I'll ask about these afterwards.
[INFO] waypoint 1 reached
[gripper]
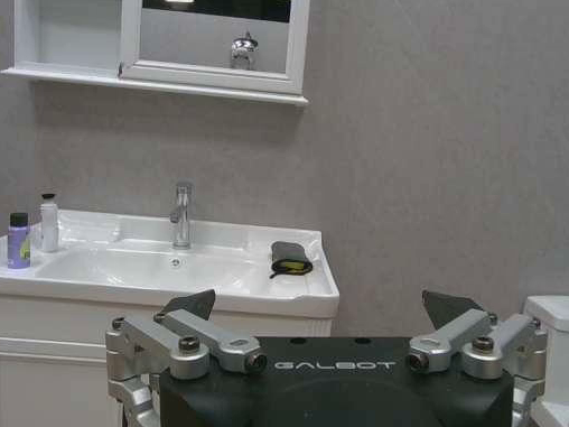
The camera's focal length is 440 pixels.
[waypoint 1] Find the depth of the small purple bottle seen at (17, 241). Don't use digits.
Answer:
Thirty-seven inches
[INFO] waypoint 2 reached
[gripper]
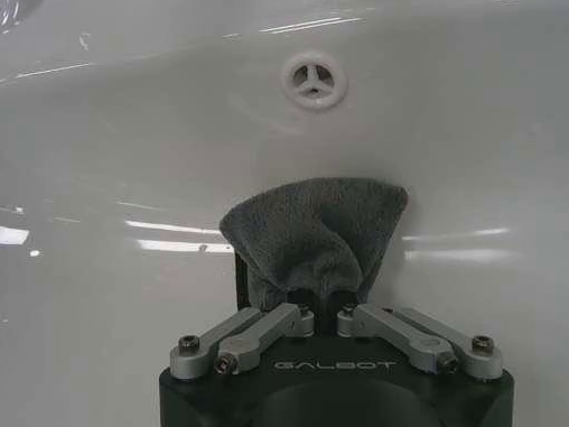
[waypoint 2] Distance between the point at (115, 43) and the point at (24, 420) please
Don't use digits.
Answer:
Nine inches
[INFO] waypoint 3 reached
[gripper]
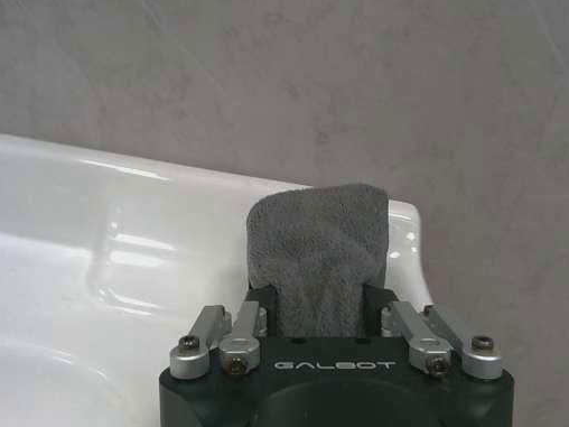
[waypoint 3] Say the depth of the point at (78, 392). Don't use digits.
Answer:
Nine inches
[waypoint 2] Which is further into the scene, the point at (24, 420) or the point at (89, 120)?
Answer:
The point at (24, 420)
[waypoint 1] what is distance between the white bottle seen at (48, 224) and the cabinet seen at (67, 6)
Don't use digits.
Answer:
Twenty-three inches
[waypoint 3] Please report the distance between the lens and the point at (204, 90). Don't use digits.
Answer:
Eleven inches
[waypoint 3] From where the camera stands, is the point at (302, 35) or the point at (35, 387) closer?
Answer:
The point at (35, 387)
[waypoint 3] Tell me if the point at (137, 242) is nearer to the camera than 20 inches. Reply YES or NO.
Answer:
YES
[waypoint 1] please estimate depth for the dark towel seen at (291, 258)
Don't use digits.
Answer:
Forty-three inches
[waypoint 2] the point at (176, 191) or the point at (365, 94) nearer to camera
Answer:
The point at (365, 94)
